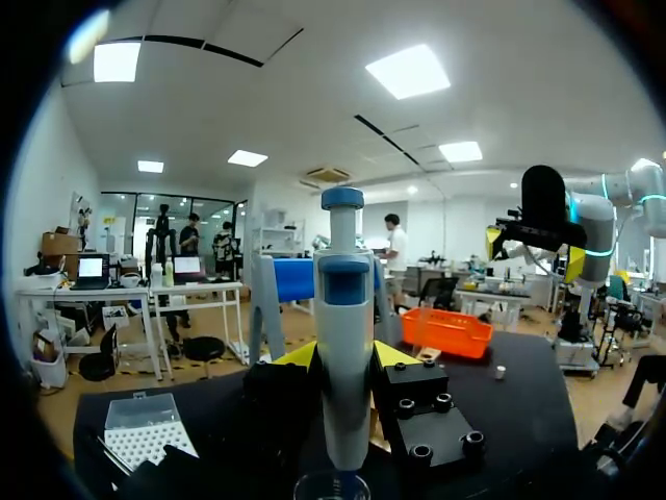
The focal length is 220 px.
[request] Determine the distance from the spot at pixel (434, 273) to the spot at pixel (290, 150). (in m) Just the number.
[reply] 3.38
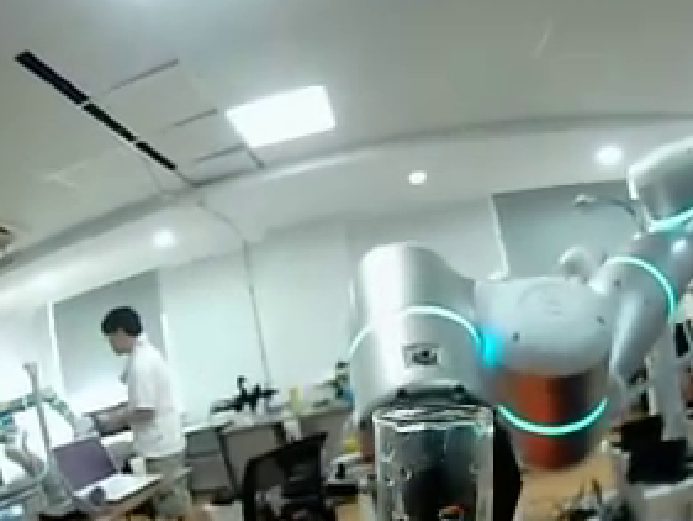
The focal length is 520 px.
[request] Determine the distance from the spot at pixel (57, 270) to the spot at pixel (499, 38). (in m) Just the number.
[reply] 4.26
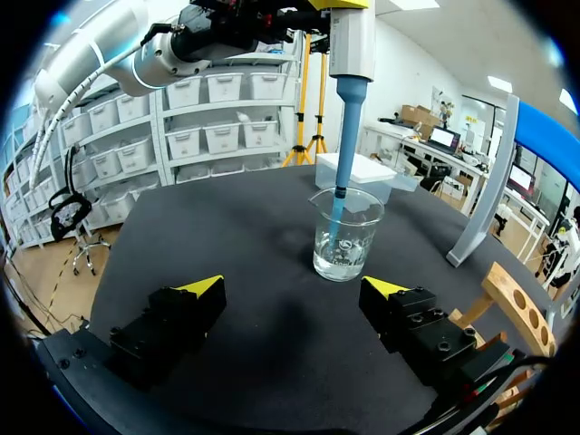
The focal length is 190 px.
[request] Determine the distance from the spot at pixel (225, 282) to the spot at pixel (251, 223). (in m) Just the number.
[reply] 0.11
